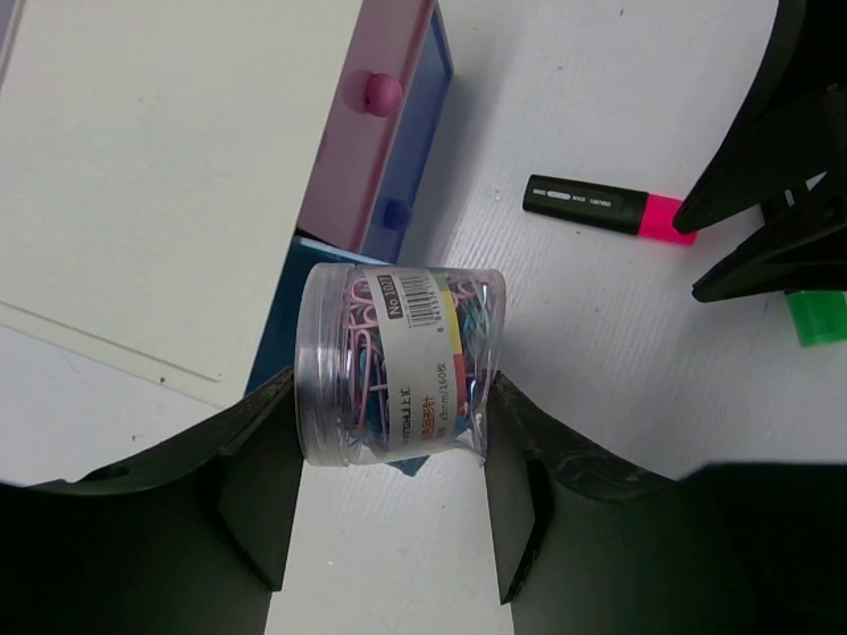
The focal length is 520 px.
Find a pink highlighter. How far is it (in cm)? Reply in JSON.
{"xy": [622, 211], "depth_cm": 31.6}
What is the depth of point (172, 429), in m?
0.388
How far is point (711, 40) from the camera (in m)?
0.324
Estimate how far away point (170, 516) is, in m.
0.065
